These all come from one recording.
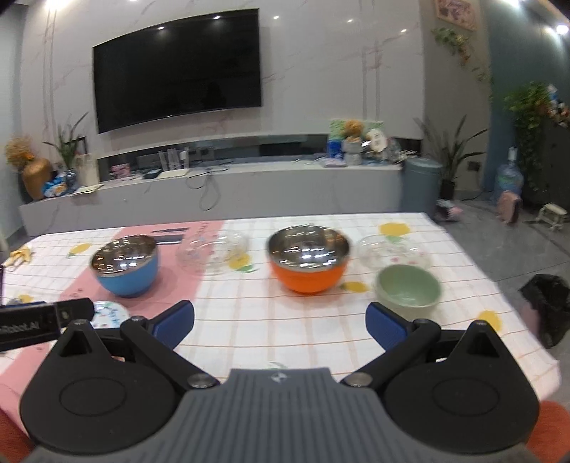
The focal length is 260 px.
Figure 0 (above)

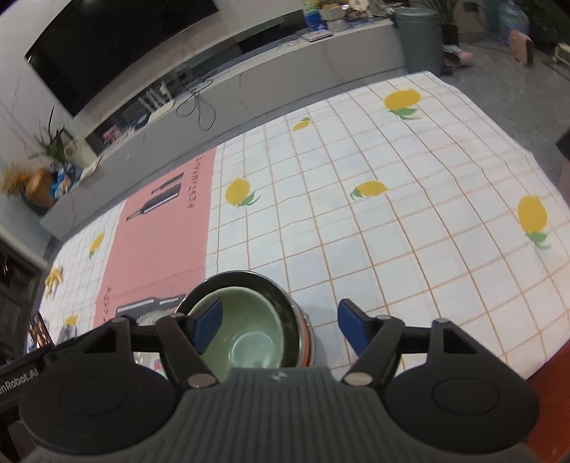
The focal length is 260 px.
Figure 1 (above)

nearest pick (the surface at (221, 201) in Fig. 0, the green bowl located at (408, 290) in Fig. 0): The green bowl located at (408, 290) in Fig. 0
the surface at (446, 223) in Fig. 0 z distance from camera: 155 cm
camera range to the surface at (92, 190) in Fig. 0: 156 cm
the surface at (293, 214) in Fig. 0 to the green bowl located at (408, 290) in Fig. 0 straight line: 136 cm
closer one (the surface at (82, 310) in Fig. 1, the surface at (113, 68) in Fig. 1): The surface at (82, 310) in Fig. 1
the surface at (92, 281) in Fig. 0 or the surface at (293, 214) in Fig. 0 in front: The surface at (92, 281) in Fig. 0
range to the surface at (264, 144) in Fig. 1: 50 cm
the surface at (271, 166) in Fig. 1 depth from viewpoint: 45 cm
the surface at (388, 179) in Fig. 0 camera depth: 161 cm
